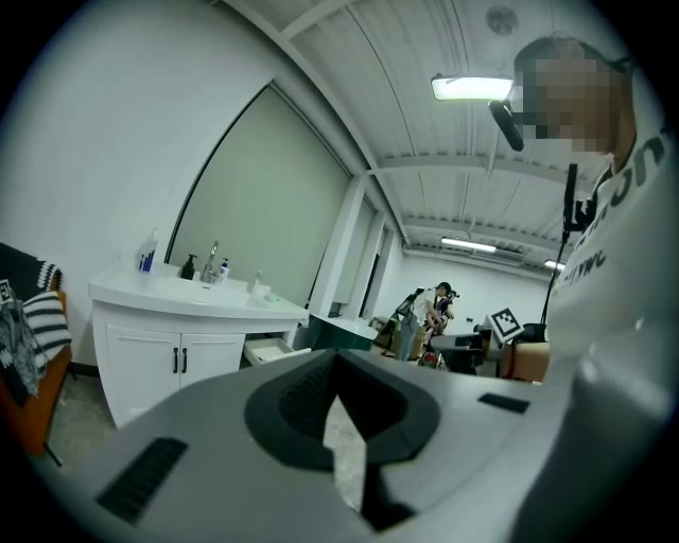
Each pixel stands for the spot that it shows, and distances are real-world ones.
Input: How far does the spot at column 228, row 233 sit from the spot at column 364, row 231?
Output: ~2.1 meters
Input: What's the camera depth reading for the spot at column 259, row 226?
Output: ~1.3 meters
Input: Any open drawer in view? Write 1 for yes and 0 for no.
Output: 1
